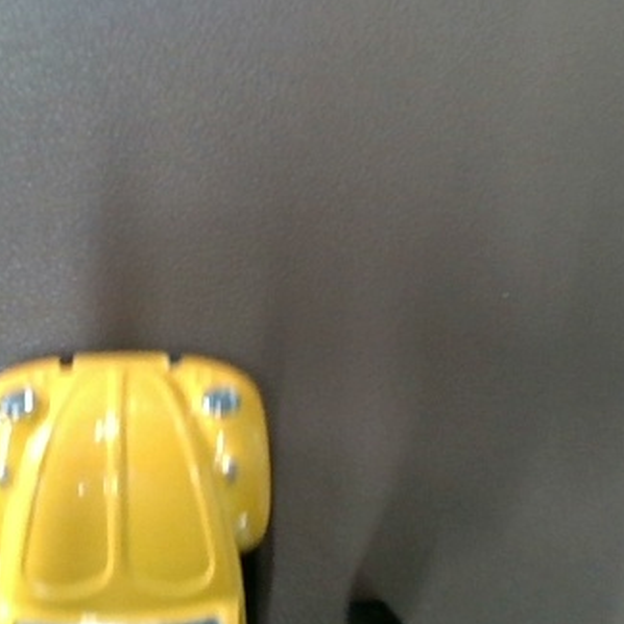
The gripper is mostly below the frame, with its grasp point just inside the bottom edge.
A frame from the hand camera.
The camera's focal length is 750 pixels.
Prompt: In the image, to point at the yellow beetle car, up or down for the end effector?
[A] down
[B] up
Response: [B]

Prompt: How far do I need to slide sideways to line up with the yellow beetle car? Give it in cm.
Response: Left 0.2 centimeters.

